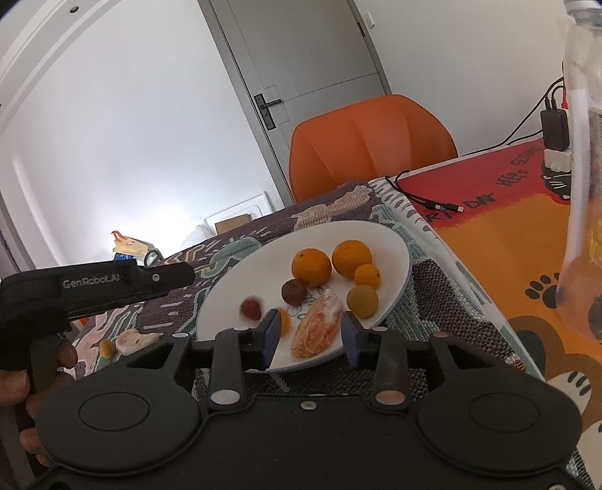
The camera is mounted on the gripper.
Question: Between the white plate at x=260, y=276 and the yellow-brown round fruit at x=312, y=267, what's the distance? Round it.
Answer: They're about 7 centimeters apart.

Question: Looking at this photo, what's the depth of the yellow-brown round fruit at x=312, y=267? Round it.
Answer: Looks like 28 centimeters.

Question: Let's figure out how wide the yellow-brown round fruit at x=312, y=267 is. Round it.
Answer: About 4 centimeters across.

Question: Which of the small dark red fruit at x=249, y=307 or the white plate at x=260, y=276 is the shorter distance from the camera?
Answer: Going with the small dark red fruit.

